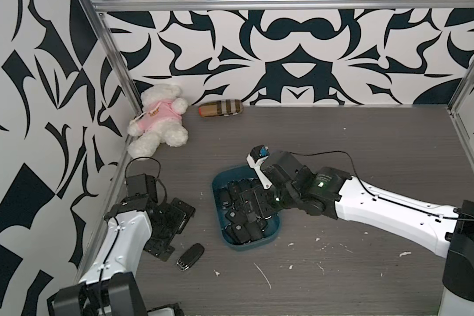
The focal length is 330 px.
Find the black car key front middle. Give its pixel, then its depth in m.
(225, 198), 0.962 m
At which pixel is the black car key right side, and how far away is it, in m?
(266, 210), 0.697 m
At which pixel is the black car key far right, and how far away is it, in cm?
(246, 206), 69.5 cm
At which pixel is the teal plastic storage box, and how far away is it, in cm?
(223, 175), 96.7 cm
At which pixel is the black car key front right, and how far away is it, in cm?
(255, 229), 90.1 cm
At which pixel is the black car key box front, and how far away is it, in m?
(235, 233), 0.891 m
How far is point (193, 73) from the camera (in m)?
1.133
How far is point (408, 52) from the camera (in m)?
1.097
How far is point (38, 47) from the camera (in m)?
0.759
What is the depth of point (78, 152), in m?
0.918
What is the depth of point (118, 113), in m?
1.108
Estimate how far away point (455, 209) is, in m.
0.486
